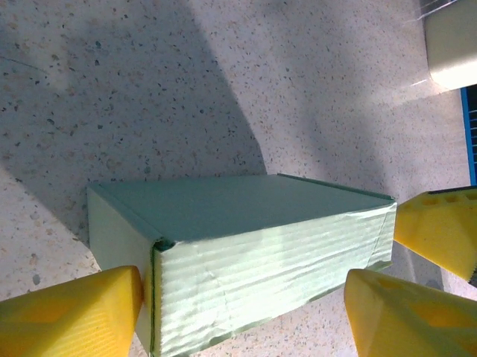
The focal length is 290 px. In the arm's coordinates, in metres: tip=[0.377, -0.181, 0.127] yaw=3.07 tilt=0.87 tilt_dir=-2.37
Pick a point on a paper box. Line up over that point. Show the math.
Paper box: pixel (231, 253)
Where the gripper would land: (226, 279)
Gap right in the image ≈ 0.000 m
Gap up in the image ≈ 0.009 m
Image right, in the arm's axes = (cos(yaw), sin(yaw)) = (cos(3.07), sin(3.07)) = (-0.997, 0.072)
Image up, in the arm's axes = (-sin(yaw), cos(yaw)) = (-0.072, -0.997)
Move = gap right × image right + gap up × image up = 0.000 × (-0.997, 0.072) + 0.009 × (-0.072, -0.997) = (-0.001, -0.009) m
New position = tip + move = (0.377, -0.181) + (-0.001, -0.009) = (0.376, -0.190) m
Length of the move = √((-0.001)² + (-0.009)²) = 0.009 m
Lined up already (within 0.02 m)? 0.009 < 0.02, so yes
